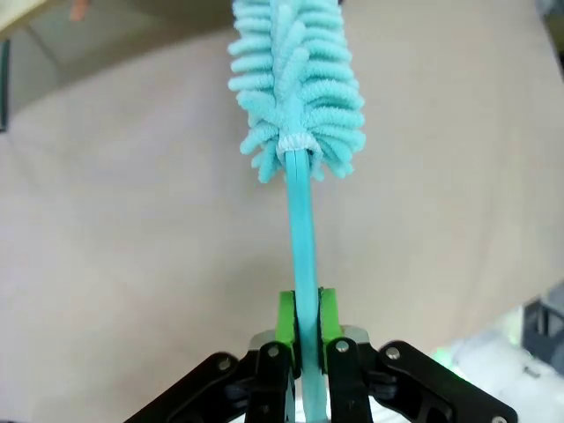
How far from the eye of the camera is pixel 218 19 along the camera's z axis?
0.287m

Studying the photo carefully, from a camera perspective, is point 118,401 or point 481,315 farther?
point 481,315

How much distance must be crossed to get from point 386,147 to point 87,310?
36.9cm

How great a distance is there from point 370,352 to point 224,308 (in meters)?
0.236

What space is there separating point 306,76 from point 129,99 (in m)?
0.241

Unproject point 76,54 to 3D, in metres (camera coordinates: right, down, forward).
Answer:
(-0.235, -0.182, 0.271)

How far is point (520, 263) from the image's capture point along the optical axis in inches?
13.94

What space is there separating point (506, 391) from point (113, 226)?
23.43 inches

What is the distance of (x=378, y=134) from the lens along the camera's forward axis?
31.6 cm

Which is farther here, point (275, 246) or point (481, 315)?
point (481, 315)

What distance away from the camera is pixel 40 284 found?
28.7 cm

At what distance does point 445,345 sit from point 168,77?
44.5 centimetres

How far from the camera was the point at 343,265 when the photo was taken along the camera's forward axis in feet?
1.061

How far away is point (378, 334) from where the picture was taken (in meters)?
0.335

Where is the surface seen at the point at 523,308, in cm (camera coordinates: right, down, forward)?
(50.2, 19.4, 52.5)

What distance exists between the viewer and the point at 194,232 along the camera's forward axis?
0.998 ft

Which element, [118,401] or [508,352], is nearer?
[118,401]

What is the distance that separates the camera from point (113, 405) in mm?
308

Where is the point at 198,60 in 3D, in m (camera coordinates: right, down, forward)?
(-0.088, -0.158, 0.289)

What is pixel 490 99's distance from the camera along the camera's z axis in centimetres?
32.9

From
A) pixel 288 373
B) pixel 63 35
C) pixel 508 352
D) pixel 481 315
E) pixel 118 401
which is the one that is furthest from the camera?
pixel 508 352

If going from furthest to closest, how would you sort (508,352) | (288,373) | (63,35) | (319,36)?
(508,352) > (63,35) > (319,36) > (288,373)

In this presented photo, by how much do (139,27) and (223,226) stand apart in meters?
0.235
